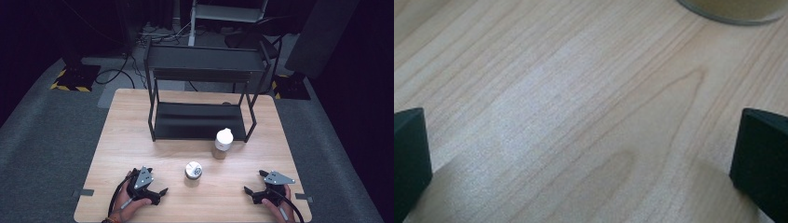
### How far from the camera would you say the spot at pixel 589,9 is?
about 0.161 meters

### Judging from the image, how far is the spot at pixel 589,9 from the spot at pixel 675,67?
about 0.053 meters

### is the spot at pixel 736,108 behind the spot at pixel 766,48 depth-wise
no

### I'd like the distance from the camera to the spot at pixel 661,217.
about 0.105 meters

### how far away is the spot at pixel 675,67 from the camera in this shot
about 0.144 meters

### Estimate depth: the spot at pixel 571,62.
about 0.139 meters

